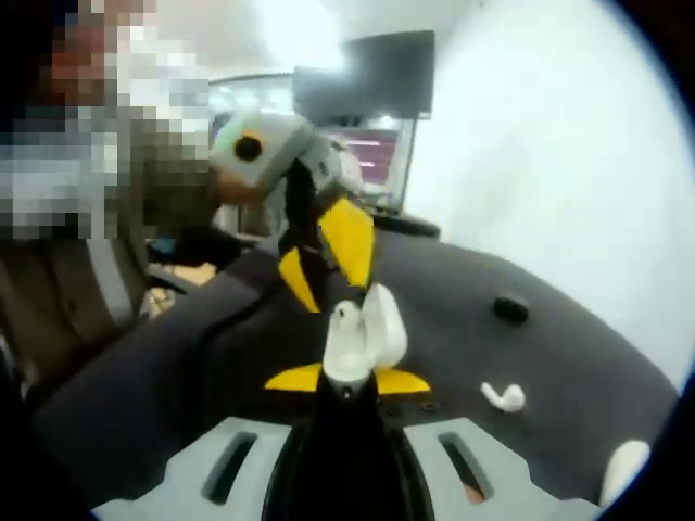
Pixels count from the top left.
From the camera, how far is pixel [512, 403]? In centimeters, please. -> 9.2 cm.
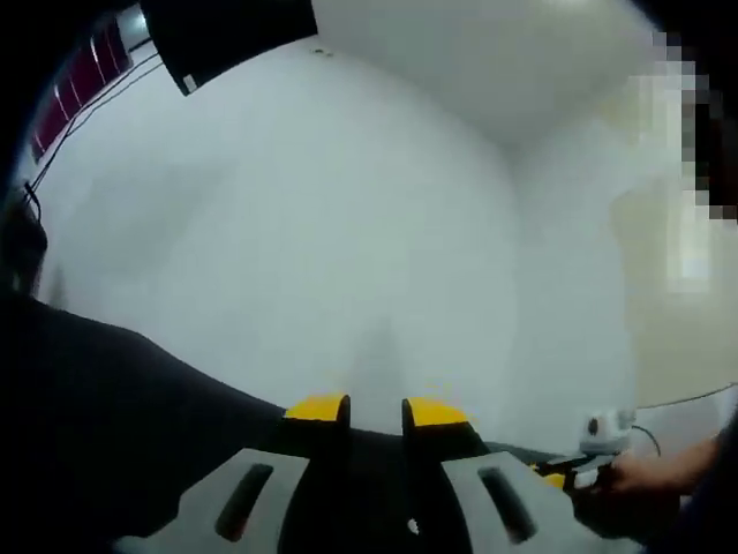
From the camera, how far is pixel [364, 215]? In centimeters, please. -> 73.1 cm.
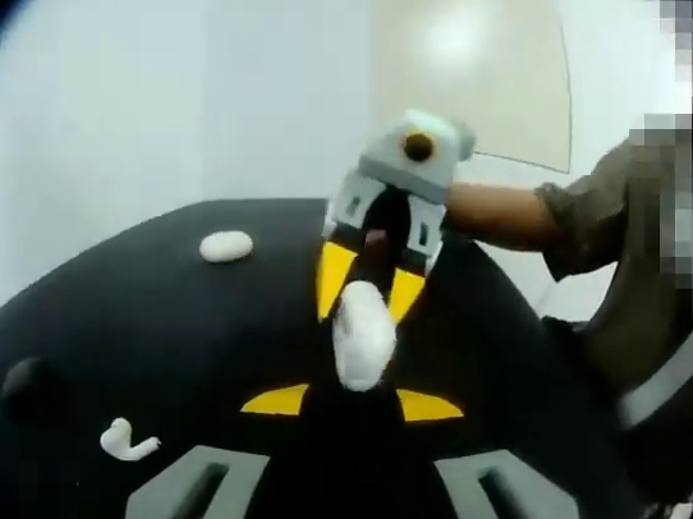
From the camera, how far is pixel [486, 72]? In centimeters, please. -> 49.6 cm.
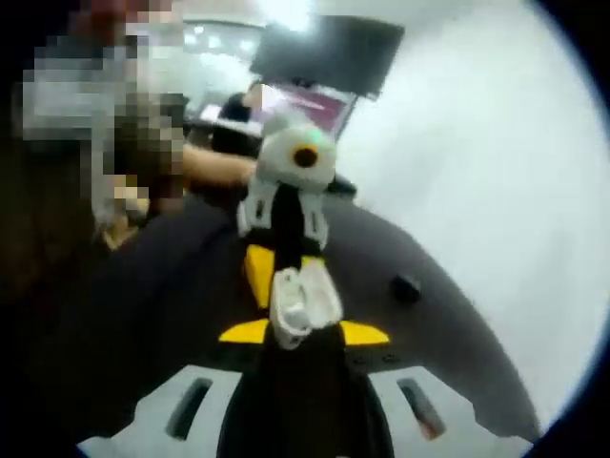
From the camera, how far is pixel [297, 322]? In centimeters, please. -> 11.1 cm.
